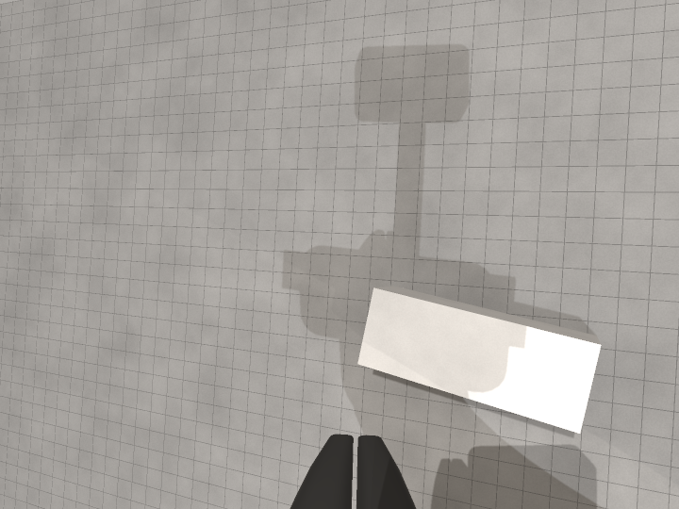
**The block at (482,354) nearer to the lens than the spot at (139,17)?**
yes

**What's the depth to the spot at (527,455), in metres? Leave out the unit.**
0.317

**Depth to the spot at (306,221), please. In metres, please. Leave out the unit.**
0.377

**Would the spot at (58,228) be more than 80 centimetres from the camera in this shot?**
no

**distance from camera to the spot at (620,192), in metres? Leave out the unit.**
0.301

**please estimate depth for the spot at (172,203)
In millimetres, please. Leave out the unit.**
423

